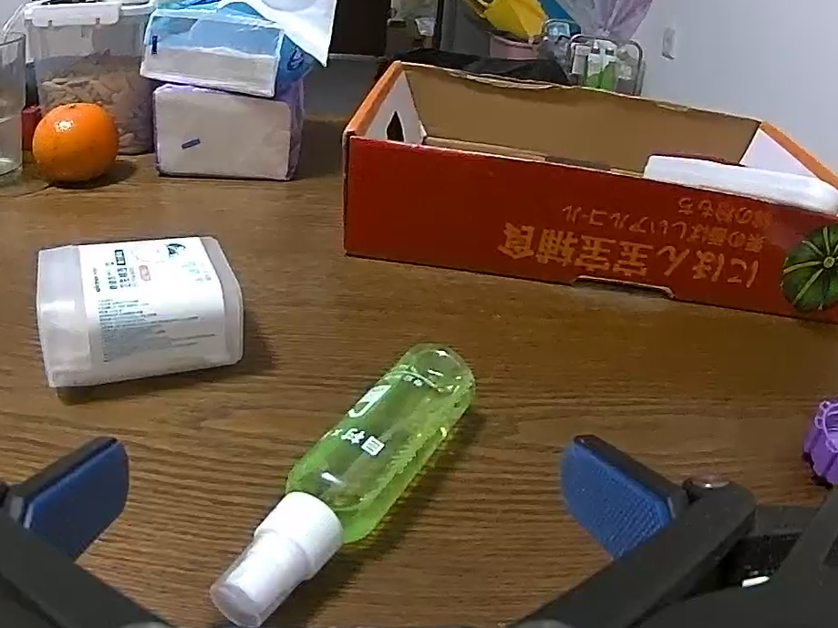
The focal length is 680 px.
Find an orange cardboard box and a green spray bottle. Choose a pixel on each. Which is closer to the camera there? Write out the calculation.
Orange cardboard box: pixel (469, 174), depth ≈ 34.7 cm
Green spray bottle: pixel (347, 483), depth ≈ 20.0 cm
Comparison: 20.0 < 34.7
Answer: green spray bottle
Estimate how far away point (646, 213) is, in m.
0.34
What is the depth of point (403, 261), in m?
0.38
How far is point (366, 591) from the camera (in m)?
0.19
